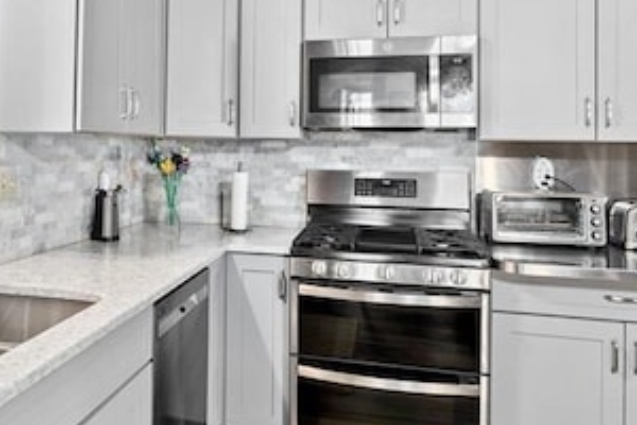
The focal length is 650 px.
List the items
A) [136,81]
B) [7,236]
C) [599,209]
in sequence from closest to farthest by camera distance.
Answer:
[7,236] → [136,81] → [599,209]

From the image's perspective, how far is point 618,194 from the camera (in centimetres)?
323

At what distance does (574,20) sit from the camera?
2.96 m

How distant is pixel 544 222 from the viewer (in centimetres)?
304

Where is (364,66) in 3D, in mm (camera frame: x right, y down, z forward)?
(197, -673, 3023)

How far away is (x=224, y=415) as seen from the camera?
9.54 ft

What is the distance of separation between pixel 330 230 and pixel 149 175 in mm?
1044

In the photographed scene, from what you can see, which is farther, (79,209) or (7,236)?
(79,209)

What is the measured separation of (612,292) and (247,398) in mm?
1475

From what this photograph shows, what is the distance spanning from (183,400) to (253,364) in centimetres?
58

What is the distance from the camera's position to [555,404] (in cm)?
277

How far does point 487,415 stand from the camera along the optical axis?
2.72 m

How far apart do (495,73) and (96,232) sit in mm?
1879

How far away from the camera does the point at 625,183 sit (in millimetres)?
3230

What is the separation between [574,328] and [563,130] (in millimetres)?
832

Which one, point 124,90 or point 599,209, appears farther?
point 599,209

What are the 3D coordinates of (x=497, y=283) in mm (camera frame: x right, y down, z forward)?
(662, 257, 2727)

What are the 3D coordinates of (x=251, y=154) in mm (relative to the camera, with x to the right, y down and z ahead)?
(-361, -311, 3416)

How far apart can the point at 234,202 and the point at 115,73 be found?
1.01m

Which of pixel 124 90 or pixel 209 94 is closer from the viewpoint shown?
pixel 124 90

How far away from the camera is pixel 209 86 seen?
306 centimetres

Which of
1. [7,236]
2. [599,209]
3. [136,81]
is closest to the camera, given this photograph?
[7,236]

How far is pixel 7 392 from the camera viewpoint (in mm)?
1104
